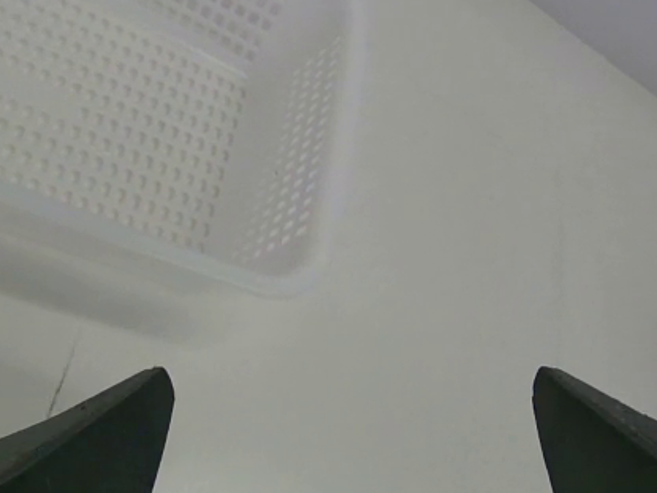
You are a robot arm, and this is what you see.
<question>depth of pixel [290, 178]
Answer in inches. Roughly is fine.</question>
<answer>Maybe 15 in.</answer>
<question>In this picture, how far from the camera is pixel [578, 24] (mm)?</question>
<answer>It's 806 mm away.</answer>
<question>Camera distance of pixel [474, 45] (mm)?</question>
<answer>Somewhere near 678 mm.</answer>
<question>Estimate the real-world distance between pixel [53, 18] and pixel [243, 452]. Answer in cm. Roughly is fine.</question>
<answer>approx 32 cm</answer>
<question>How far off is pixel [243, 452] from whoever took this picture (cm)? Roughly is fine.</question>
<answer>I'd estimate 37 cm.</answer>
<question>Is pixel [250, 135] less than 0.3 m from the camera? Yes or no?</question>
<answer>No.</answer>
